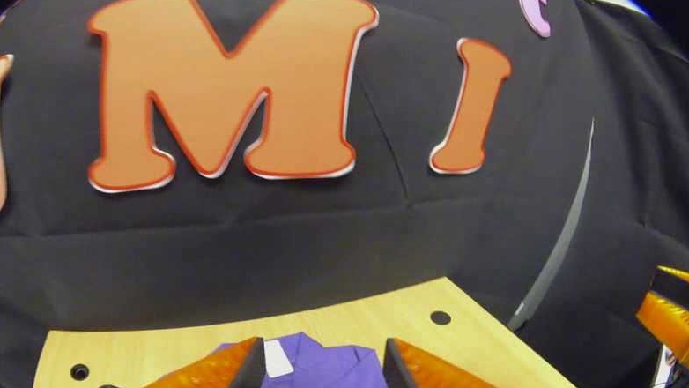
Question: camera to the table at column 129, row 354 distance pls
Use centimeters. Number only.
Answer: 38.9

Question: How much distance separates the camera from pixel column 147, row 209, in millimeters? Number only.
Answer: 361

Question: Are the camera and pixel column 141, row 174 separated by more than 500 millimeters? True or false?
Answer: false

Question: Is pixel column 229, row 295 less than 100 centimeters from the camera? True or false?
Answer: true

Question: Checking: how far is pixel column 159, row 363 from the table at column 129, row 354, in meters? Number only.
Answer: 0.090

